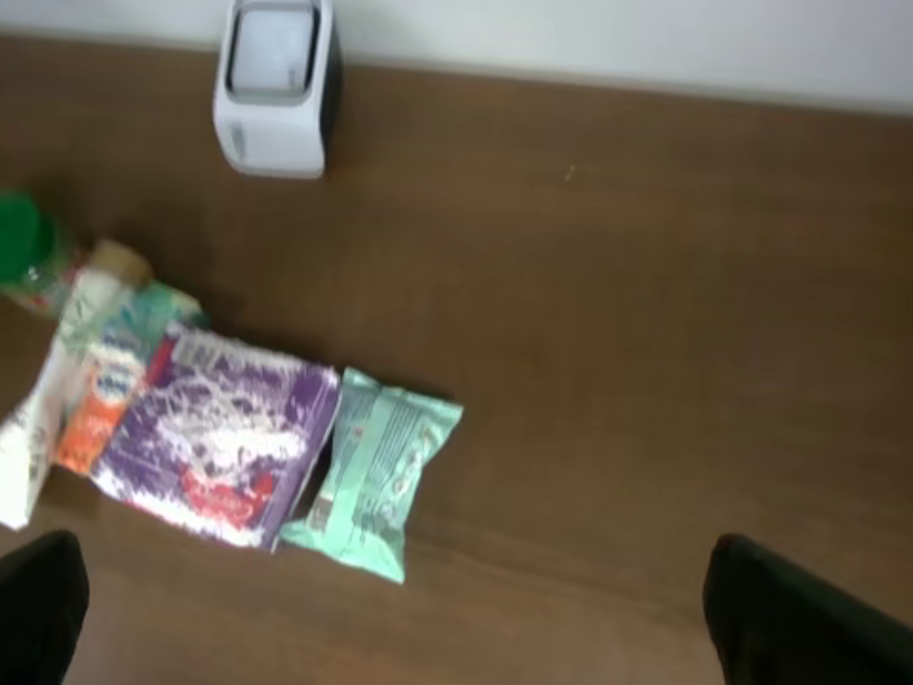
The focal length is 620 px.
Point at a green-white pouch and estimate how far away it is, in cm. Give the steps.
Pixel: (396, 425)
Edges: (340, 562), (400, 388)
Size in the image = √((400 − 340)² + (562 − 388)²) = 184 px
True size ≈ 11.7 cm
Distance = focal length × true size ÷ size in the image = 620 × 11.7 ÷ 184 = 39.4 cm
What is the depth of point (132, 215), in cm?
53.7
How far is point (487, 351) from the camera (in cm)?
44.9
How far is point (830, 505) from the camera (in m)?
0.38
